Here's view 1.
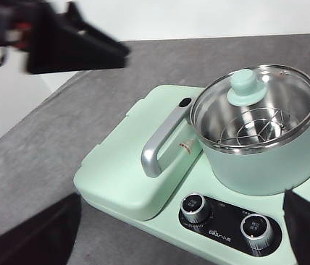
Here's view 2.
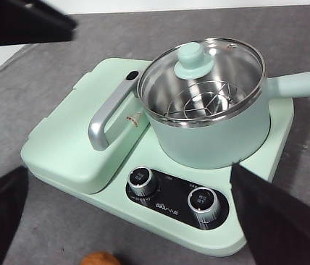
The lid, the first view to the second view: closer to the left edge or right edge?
Left edge.
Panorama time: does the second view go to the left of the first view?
No.
